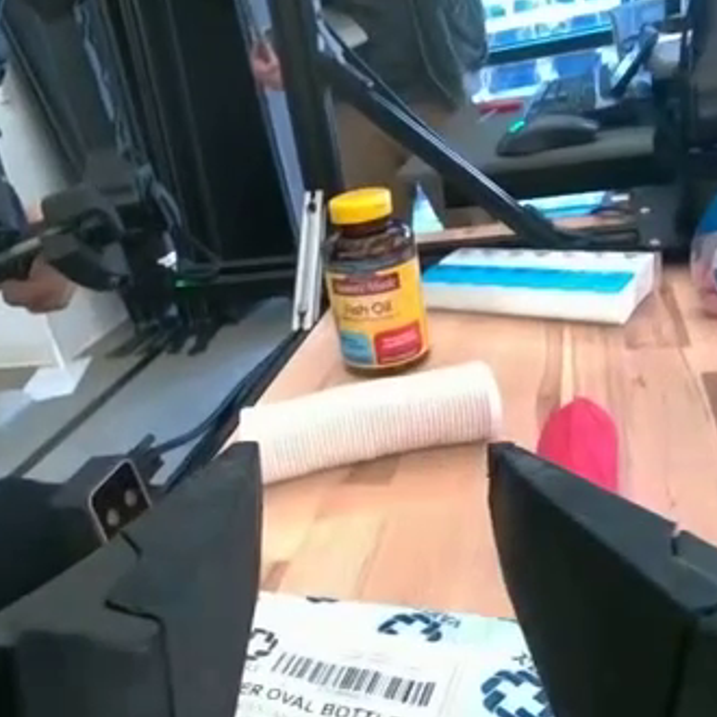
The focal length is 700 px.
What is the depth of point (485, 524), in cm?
36.9
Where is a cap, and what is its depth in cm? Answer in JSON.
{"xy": [361, 205], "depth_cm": 51.6}
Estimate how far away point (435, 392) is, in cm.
42.8
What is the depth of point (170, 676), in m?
0.061
